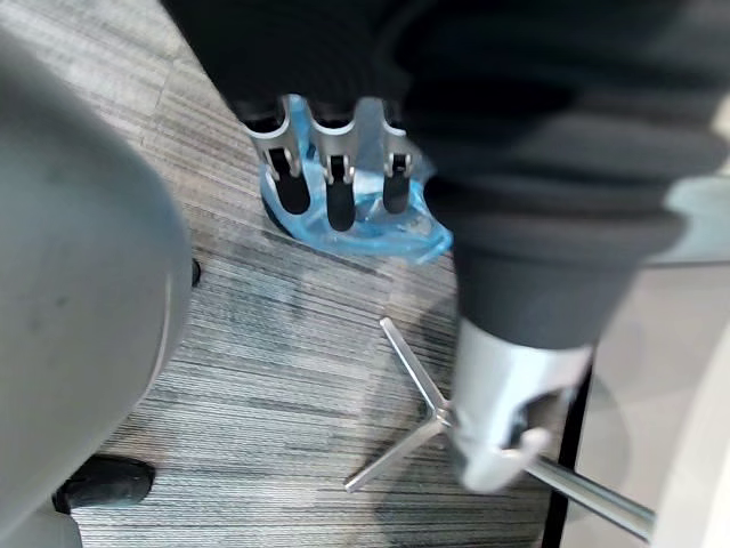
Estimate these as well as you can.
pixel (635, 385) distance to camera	80.4 cm.
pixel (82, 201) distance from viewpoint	10.2 cm.
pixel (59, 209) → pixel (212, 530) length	63.4 cm.
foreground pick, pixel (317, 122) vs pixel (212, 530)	Pixel (317, 122).
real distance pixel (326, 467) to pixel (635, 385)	72.1 cm.
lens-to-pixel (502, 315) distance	6.3 cm.
